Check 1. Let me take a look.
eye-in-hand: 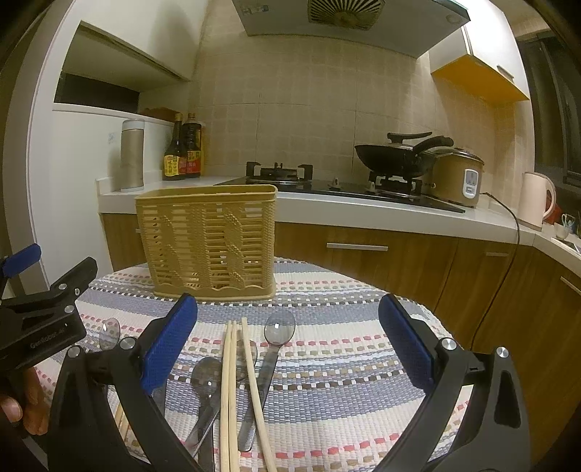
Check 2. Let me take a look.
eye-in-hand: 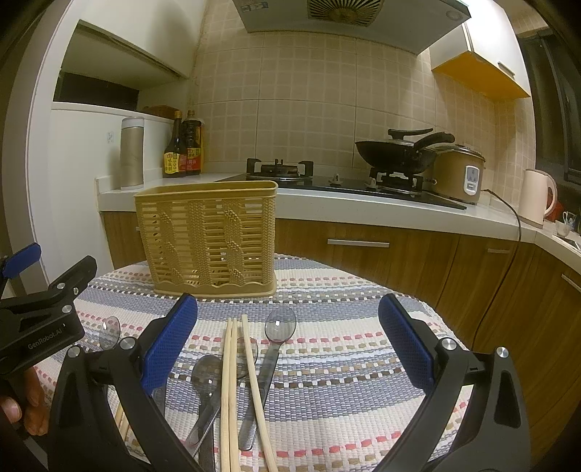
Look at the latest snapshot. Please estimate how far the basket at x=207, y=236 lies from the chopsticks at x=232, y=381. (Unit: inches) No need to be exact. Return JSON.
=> {"value_in": 6}
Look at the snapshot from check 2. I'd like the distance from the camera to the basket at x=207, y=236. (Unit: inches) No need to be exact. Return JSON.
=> {"value_in": 10}
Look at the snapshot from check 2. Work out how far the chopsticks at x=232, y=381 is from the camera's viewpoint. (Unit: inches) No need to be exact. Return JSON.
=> {"value_in": 6}
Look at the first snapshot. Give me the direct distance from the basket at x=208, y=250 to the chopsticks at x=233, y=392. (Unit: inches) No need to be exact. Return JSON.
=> {"value_in": 7}
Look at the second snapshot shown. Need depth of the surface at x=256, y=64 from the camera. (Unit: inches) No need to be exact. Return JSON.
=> {"value_in": 32}
